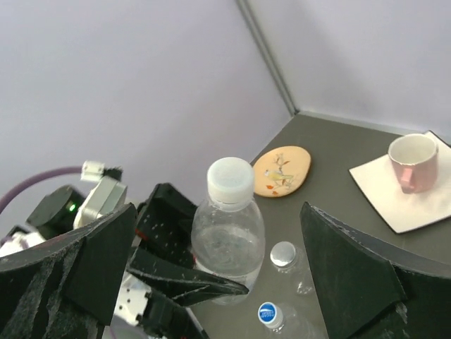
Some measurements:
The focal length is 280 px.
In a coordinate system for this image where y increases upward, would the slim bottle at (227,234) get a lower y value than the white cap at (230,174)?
Yes
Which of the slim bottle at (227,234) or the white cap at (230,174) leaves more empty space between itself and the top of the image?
The slim bottle
